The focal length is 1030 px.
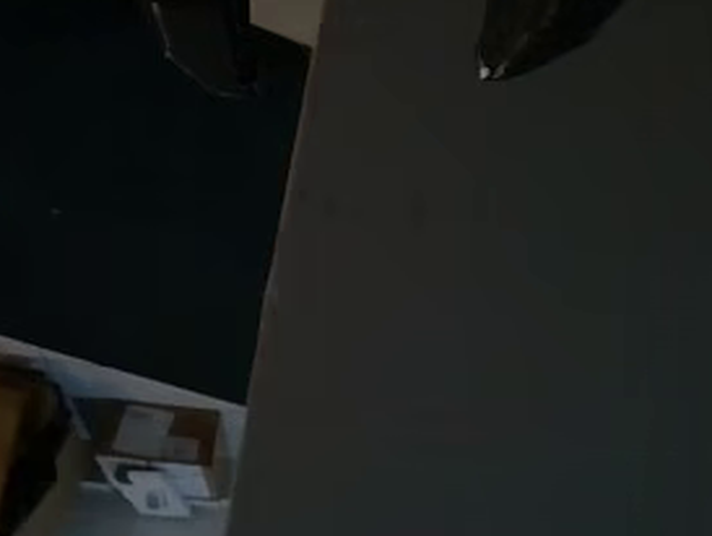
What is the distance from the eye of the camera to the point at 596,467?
10.69 inches

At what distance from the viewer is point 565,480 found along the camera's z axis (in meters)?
0.269

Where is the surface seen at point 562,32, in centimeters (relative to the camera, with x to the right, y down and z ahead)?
(1.9, -2.2, 9.5)

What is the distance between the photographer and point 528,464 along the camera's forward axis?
0.890 feet

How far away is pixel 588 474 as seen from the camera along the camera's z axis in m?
0.270

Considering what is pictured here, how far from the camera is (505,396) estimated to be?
0.280 metres

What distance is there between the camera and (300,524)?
0.262 m

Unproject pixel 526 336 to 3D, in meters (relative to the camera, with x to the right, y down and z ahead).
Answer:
(0.046, 0.018, 0.290)

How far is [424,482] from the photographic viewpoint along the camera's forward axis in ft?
0.879

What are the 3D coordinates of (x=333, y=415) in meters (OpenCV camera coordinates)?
(-0.006, 0.038, 0.276)

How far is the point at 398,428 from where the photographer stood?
27.5 cm

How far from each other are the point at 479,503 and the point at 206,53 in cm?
19.2

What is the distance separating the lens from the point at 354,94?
13.22 inches
